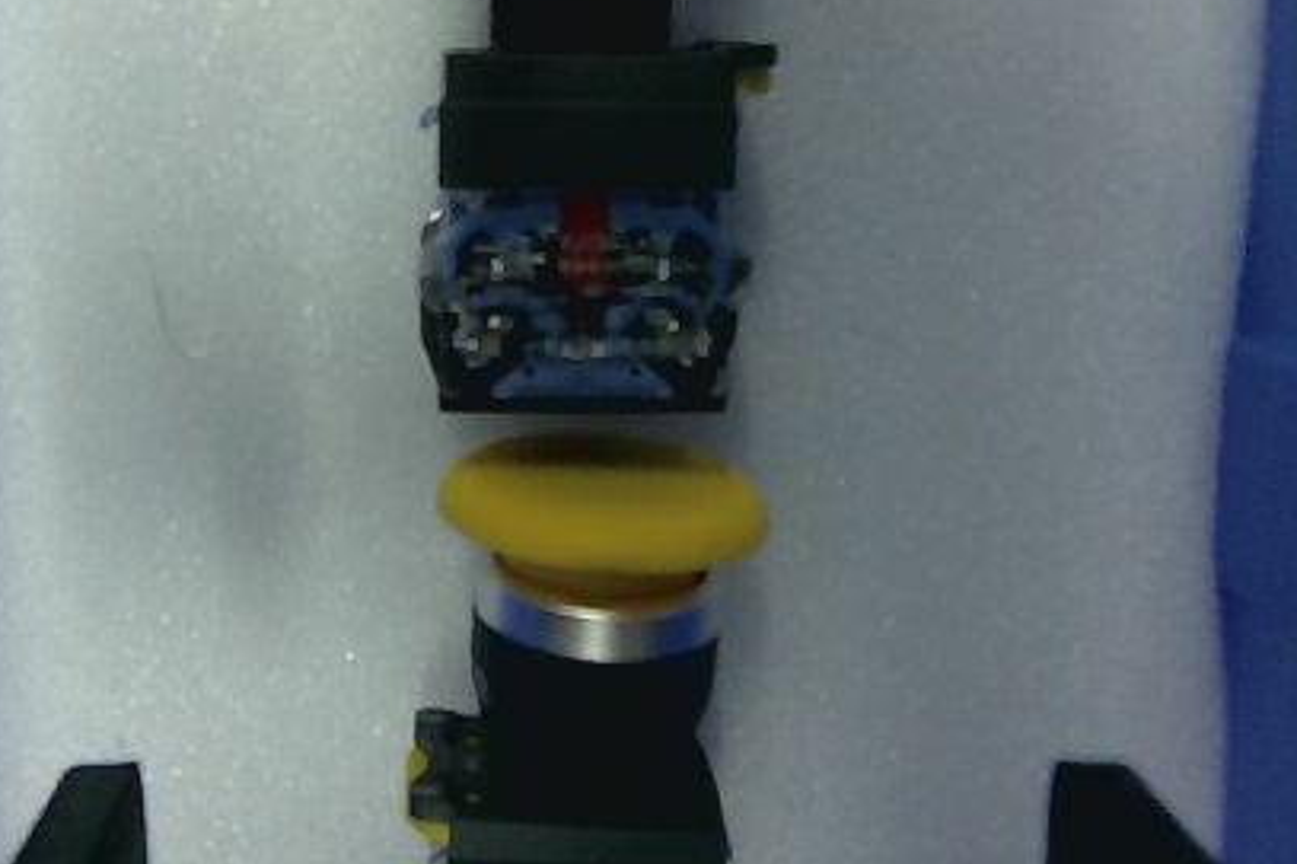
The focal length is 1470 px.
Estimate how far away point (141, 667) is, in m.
0.20
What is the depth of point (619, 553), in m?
0.17
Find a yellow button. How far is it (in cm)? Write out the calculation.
Position in the image: (562, 502)
Opposite edges: (441, 503), (763, 503)
Size in the image = 763 − 441 = 322 px
Actual size ≈ 3.9 cm
Depth = focal length × actual size / size in the image = 1470 × 3.9 / 322 = 17.8 cm
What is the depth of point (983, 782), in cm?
20.5
